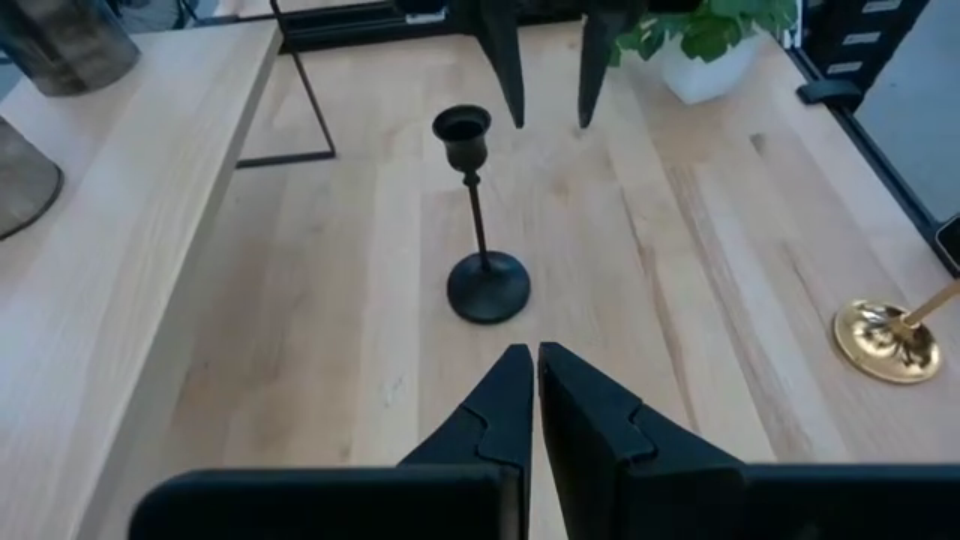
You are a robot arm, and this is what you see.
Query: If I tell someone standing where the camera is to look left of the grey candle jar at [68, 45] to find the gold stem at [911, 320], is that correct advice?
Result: no
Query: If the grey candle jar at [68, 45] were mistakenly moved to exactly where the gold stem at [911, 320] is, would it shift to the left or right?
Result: right
